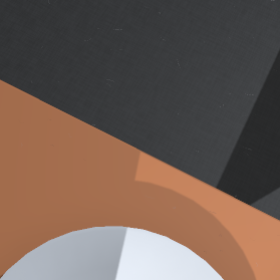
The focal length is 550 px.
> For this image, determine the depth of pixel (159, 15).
1.48 meters
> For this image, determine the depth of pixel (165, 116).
1.36 meters
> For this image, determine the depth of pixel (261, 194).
1.31 meters
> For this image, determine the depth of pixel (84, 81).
1.37 meters
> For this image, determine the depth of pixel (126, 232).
0.39 meters
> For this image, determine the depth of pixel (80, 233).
0.39 meters
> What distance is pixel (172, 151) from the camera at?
1.32 meters
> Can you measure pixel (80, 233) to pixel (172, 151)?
0.94 meters
